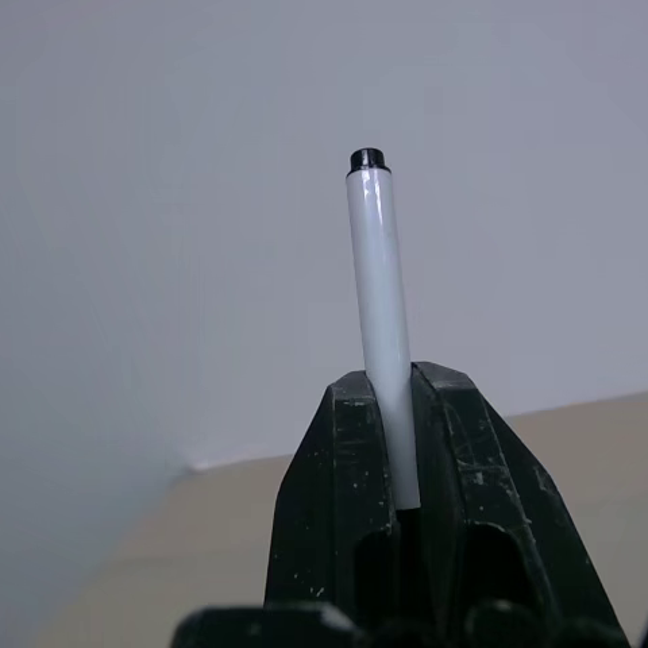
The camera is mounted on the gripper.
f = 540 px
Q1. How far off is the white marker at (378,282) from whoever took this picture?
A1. 9.2 cm

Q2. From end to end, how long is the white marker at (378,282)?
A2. 6.1 cm

